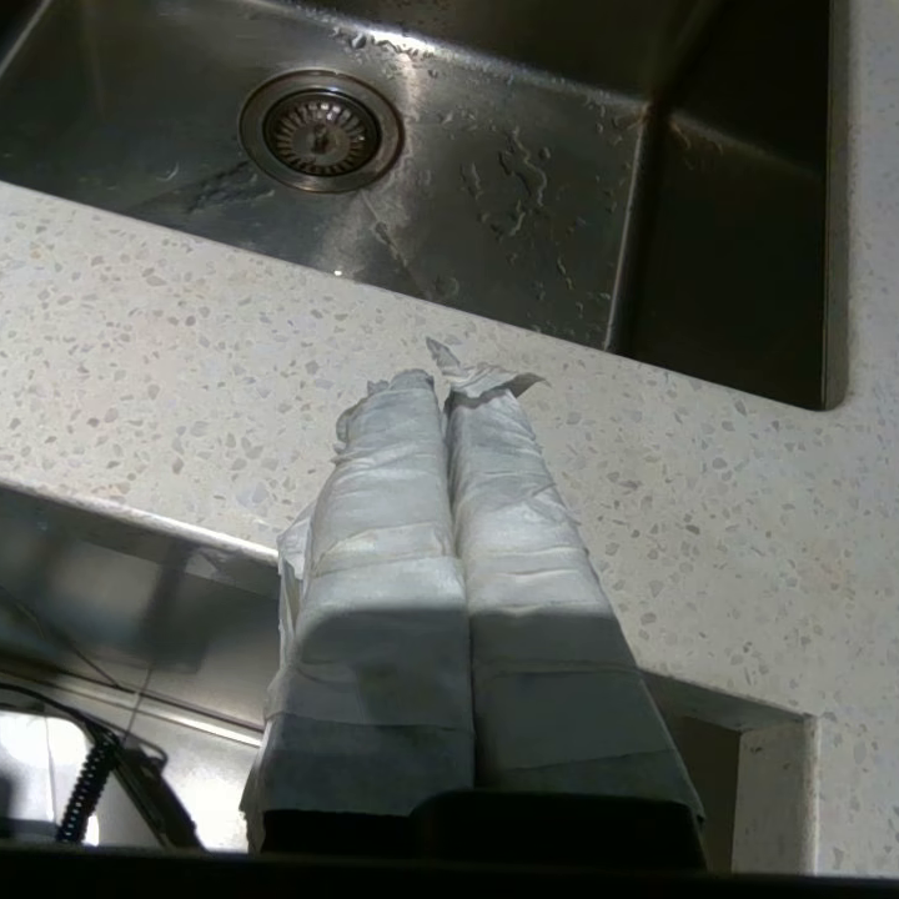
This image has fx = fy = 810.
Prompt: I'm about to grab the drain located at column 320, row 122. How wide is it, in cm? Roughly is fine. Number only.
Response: 12

